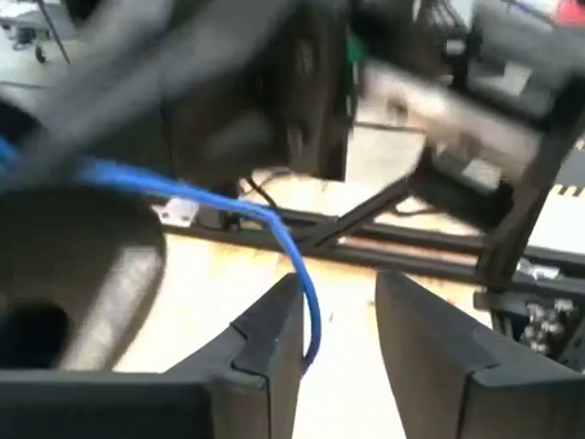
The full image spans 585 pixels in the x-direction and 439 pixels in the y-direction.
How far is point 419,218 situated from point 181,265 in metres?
0.333

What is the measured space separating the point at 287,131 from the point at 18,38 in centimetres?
398.7

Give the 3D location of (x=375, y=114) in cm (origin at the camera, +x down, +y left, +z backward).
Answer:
(-3.1, -2.5, -12.4)

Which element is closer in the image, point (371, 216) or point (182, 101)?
point (182, 101)

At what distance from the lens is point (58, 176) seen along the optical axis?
0.077 metres

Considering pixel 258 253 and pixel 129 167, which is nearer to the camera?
pixel 129 167

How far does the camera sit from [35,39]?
10.392 feet

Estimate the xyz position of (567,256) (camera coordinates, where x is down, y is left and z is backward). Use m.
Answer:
(0.047, -0.348, -0.516)

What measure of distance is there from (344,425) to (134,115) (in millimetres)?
364

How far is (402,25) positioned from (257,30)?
0.134 ft

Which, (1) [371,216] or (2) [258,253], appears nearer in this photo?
(1) [371,216]

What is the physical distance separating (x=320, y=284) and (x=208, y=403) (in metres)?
0.480

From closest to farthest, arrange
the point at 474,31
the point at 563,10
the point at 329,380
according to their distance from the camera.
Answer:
the point at 474,31 < the point at 563,10 < the point at 329,380

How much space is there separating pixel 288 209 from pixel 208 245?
0.394ft

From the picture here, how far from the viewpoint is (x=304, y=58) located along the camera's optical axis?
10.8 centimetres

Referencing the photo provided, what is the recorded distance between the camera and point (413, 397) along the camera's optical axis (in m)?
0.079

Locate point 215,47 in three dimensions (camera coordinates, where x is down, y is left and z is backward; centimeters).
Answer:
(-4.2, 1.9, -10.3)

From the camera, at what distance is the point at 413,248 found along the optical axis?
54.5cm

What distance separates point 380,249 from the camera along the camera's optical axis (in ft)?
1.754

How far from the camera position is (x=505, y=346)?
0.064 metres

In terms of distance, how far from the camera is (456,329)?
2.75 inches

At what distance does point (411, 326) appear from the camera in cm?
7.9

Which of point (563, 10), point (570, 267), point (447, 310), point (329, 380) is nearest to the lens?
point (447, 310)
